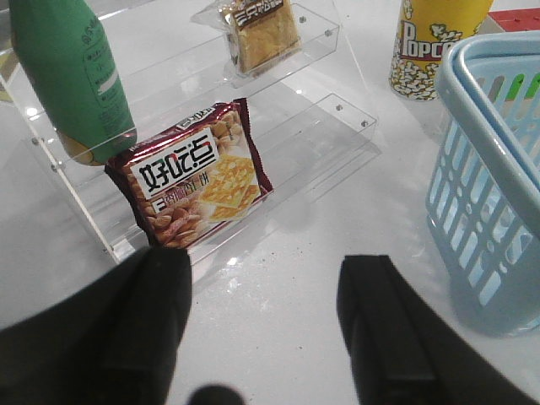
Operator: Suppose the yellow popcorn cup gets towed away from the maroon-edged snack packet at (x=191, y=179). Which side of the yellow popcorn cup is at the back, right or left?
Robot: Left.
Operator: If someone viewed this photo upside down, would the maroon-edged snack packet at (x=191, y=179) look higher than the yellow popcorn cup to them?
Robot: Yes.
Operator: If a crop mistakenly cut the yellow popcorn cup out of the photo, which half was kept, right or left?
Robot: Left.
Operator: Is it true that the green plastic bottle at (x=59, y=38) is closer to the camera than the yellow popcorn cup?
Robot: Yes.
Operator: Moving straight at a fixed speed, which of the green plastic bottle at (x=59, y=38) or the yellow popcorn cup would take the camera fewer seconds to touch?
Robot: The green plastic bottle.
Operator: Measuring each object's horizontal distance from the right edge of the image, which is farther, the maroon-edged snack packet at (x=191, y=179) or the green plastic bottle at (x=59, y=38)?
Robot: The green plastic bottle.
